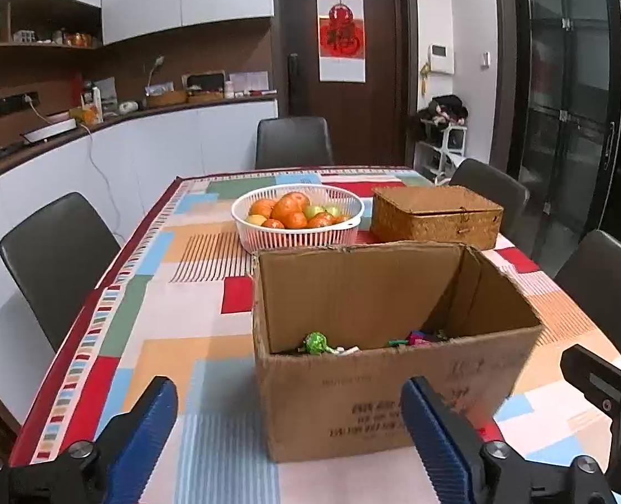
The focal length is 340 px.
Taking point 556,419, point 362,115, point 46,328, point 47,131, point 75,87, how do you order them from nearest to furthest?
point 556,419, point 46,328, point 47,131, point 75,87, point 362,115

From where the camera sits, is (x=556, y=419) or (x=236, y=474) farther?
(x=556, y=419)

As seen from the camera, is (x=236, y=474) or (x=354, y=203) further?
(x=354, y=203)

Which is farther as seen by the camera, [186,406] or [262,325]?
[186,406]

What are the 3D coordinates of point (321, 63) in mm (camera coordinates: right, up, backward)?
(92, 1344, -2173)

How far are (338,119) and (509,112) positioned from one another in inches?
47.79

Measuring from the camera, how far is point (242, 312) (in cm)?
48.3

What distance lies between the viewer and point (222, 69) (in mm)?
1936

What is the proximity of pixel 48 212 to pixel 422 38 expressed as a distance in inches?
94.14

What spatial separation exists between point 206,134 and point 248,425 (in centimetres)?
186.1

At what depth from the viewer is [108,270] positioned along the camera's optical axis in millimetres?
601

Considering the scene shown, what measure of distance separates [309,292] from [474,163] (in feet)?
2.83

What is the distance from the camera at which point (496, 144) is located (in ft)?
5.71

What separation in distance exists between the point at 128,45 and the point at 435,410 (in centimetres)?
250.0

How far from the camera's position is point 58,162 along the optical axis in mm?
1046

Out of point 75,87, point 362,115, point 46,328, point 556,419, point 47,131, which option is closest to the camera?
point 556,419

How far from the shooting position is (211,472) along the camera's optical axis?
26.3cm

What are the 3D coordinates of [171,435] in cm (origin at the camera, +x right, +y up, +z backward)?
(-14.3, -18.8, -29.5)

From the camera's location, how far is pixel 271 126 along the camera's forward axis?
1.70 meters

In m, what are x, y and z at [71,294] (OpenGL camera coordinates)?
(-0.598, -0.090, -0.701)

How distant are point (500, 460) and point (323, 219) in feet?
1.79

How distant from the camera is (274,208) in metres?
0.68

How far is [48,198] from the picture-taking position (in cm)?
98.4
